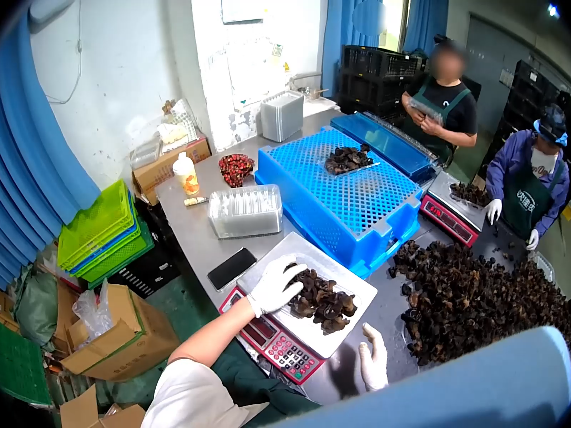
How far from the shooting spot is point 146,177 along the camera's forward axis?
0.95 m

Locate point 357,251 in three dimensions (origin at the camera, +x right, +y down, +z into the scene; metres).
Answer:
(0.195, 0.102, 0.566)

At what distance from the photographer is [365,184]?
2.174 ft

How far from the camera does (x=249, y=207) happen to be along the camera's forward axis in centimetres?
69.8

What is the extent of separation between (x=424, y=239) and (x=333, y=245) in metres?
0.40

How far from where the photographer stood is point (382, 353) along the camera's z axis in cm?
33.3

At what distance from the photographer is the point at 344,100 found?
149.2 centimetres

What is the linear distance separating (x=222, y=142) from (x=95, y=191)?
88.2 centimetres

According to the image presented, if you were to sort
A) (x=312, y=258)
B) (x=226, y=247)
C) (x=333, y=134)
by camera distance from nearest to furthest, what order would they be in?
(x=312, y=258), (x=226, y=247), (x=333, y=134)

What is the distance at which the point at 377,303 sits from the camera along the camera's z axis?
58.2cm

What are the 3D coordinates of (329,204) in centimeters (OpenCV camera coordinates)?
(12.4, -2.6, 61.2)

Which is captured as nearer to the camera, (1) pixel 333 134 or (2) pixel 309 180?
(2) pixel 309 180

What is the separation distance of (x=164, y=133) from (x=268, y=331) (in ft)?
3.58

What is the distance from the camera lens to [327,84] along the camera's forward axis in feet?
5.48

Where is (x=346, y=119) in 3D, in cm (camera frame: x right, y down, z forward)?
(30.2, -47.6, 99.7)

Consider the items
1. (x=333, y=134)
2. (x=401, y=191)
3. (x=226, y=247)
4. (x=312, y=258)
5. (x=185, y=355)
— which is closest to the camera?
(x=185, y=355)

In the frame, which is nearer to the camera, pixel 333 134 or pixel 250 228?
pixel 250 228

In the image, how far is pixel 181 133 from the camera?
1.06 meters

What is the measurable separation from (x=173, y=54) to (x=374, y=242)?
1.39 m

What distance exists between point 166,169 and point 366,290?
106.8 centimetres

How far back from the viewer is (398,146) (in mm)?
826

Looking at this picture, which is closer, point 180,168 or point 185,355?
point 185,355

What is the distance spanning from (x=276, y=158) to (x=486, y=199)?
2.997ft
